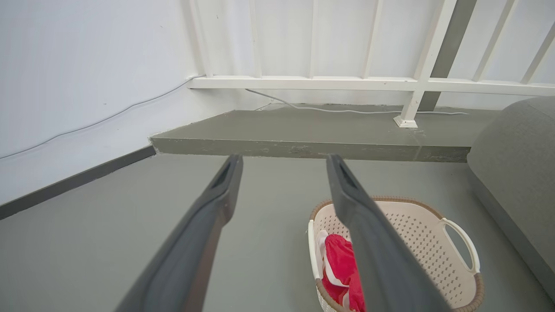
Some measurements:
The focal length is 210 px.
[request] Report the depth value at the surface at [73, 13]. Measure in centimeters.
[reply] 53.3
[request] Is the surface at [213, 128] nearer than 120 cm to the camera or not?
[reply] yes
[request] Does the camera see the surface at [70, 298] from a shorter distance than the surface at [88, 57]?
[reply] yes
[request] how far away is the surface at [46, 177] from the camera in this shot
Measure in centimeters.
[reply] 67.5
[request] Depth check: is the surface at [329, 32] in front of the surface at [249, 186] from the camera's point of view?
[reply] no
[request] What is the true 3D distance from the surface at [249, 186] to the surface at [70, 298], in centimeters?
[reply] 51.4
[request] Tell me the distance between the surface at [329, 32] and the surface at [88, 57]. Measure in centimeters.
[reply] 83.4
